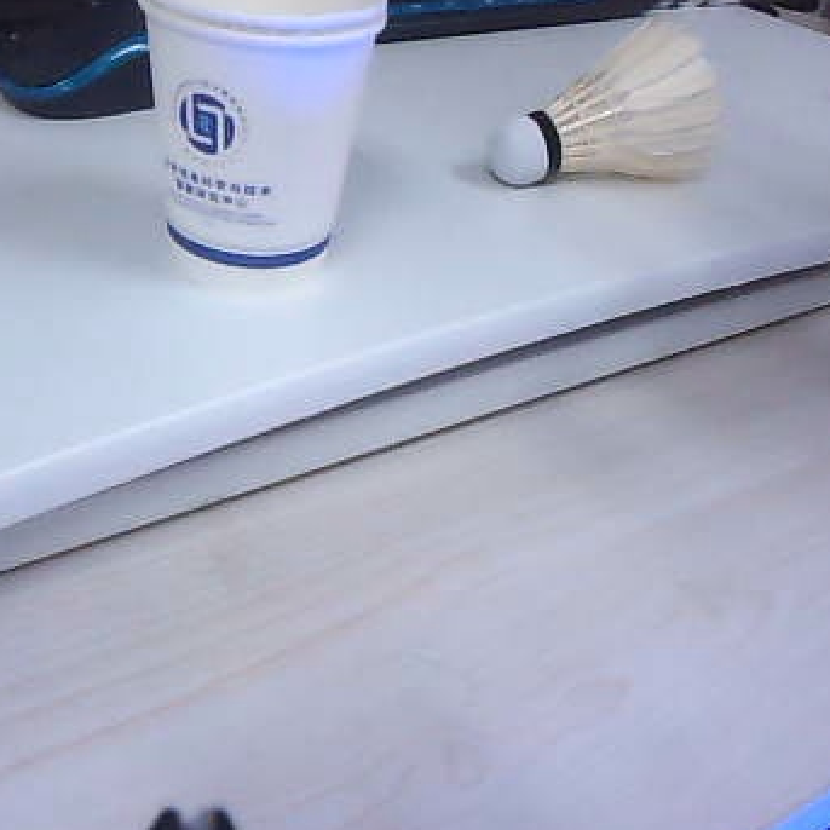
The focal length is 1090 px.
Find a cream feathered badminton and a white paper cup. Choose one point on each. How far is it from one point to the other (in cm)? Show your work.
Cream feathered badminton: pixel (642, 117), depth ≈ 43.2 cm
White paper cup: pixel (262, 35), depth ≈ 28.9 cm
Difference in the image plane ≈ 14.4 cm
Depth difference = 43.2 - 28.9 = 14.3 cm
Straight-line distance = √(difference in the image plane² + depth difference²) = √(14.4² + 14.3²) = 20.3 cm
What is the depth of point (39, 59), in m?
0.459
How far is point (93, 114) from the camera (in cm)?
46.2
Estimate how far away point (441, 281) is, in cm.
37.0
